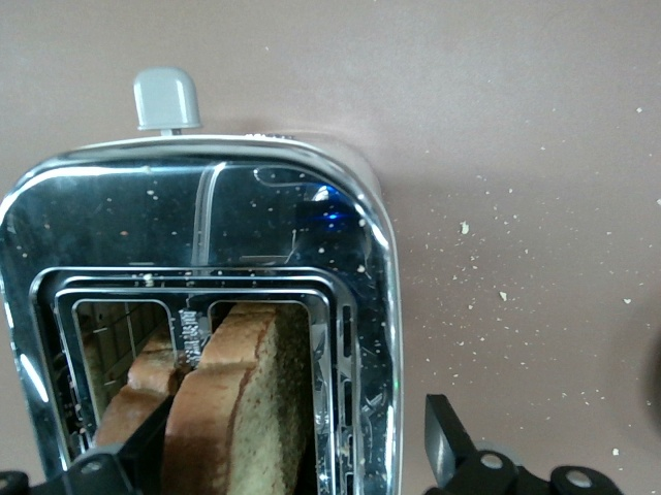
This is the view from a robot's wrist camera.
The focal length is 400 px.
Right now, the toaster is 0.09 metres from the gripper tips.
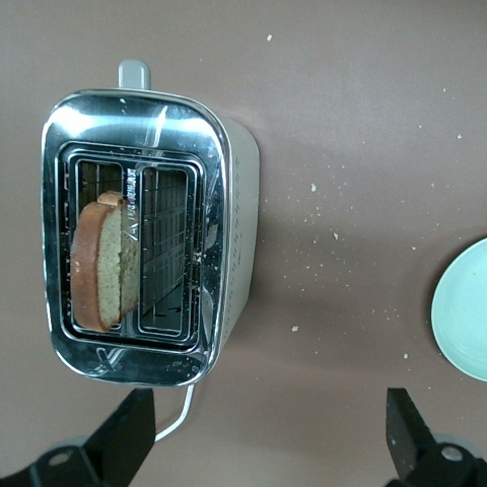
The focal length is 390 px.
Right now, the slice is 0.18 metres from the gripper tips.
